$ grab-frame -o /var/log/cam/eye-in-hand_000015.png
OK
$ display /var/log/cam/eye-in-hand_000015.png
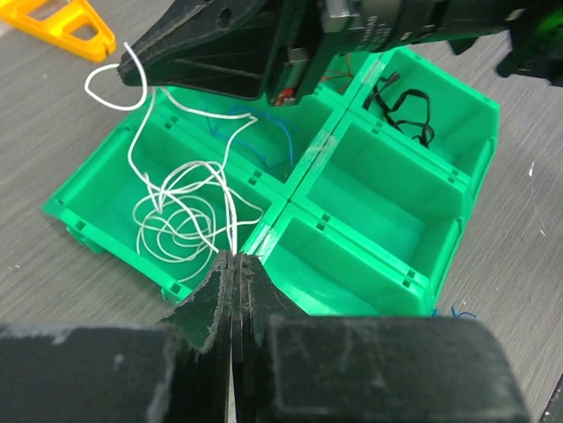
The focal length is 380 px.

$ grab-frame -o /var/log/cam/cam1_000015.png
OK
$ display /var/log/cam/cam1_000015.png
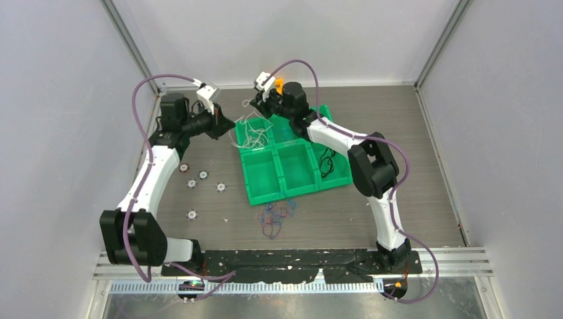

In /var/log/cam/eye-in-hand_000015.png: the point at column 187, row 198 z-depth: 0.383 metres
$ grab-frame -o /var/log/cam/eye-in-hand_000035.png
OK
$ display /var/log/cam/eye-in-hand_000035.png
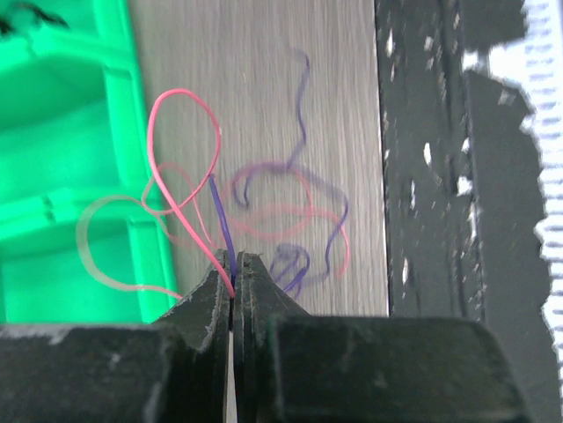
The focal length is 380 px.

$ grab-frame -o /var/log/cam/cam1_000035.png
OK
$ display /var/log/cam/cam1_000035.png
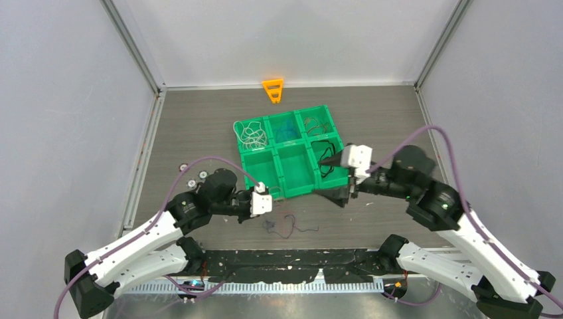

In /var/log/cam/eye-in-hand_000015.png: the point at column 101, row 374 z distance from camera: 0.030 metres
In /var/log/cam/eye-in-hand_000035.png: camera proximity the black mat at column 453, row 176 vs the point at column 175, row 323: the point at column 175, row 323
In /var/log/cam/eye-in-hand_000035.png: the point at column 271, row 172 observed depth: 0.306 metres
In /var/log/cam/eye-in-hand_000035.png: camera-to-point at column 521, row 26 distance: 0.299 metres
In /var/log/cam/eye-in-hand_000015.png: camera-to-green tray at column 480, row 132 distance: 0.472 metres
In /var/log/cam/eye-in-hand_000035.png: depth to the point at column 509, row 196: 0.282 metres
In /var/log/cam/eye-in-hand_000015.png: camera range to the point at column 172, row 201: 0.380 metres
